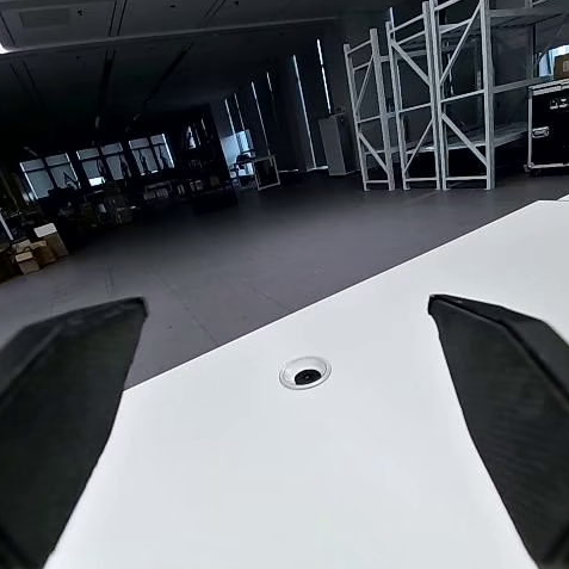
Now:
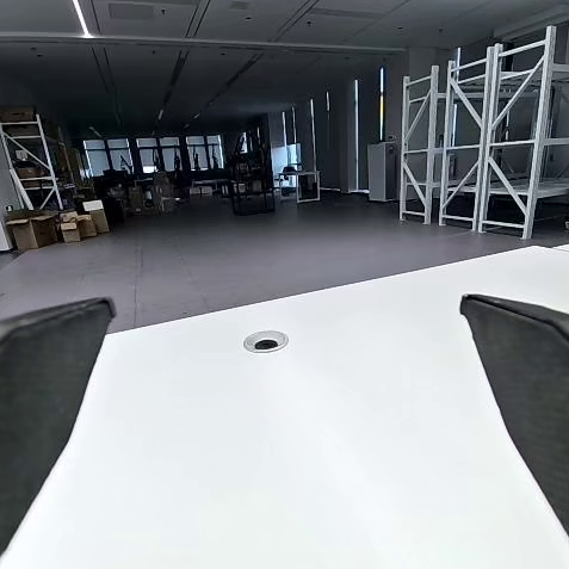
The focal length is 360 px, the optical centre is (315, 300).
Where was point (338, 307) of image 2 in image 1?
[360, 312]
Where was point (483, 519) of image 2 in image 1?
out of view
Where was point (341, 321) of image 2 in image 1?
[371, 329]
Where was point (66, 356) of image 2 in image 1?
on the gripper
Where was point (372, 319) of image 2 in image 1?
[403, 320]
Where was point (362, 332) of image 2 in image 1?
[398, 338]
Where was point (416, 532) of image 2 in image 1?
out of view
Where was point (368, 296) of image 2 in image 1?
[386, 294]
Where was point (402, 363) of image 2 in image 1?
hidden
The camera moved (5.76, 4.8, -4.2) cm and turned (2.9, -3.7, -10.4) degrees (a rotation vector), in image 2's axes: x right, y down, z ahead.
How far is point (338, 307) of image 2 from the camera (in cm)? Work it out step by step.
In image 1: (360, 312)
Lens distortion: small
Corrected for the turn = (360, 312) rotated by (-2.9, 3.7, 10.4) degrees = (379, 341)
Disparity in x = 379 - 338 = 41 px
Pixels from centre = 379 - 315 = 64 px
Depth = (focal length * move right - pixels from centre * move ahead) / disparity = (360 * 5.76 - 64 * (-4.2)) / 41 = (2073.6 - (-268.8)) / 41 = 2342.4 / 41 = 57.1 cm
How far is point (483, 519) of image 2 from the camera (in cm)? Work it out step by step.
In image 1: out of view, so can't triangulate
Depth by eye: about 22.6 cm
